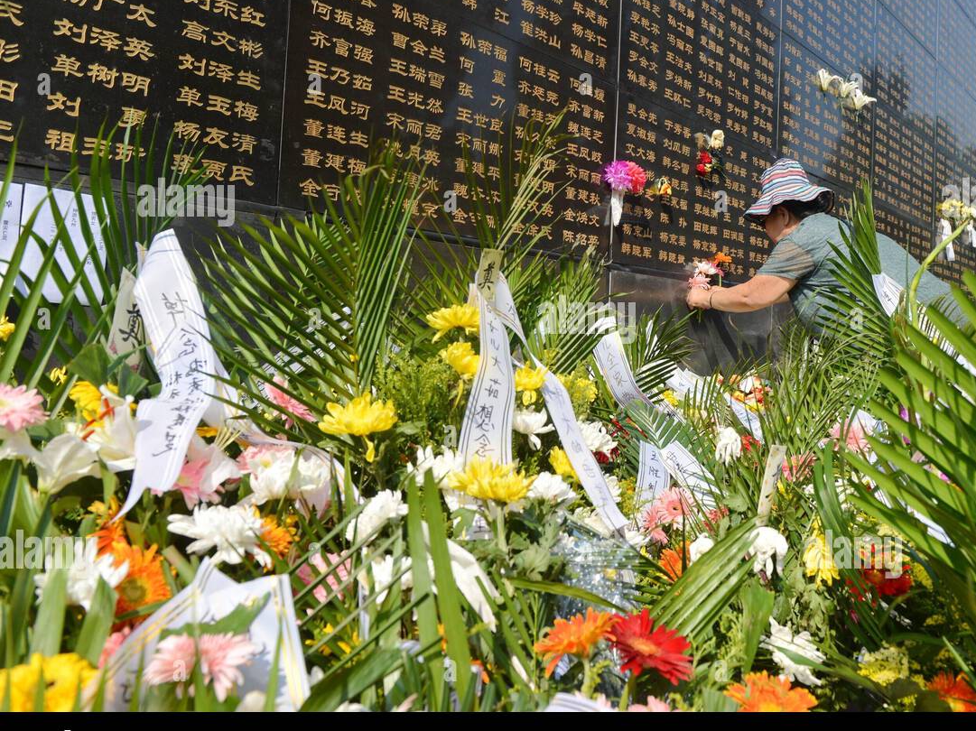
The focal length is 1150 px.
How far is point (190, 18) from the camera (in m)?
3.06
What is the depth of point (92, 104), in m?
2.89
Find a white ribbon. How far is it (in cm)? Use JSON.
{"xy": [172, 366], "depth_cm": 169.0}
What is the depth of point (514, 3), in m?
4.03
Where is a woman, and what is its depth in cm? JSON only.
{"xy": [804, 253], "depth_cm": 381.9}
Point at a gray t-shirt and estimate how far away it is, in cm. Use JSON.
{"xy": [820, 274], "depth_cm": 374.3}
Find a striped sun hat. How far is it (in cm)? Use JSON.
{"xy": [785, 187], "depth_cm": 394.7}
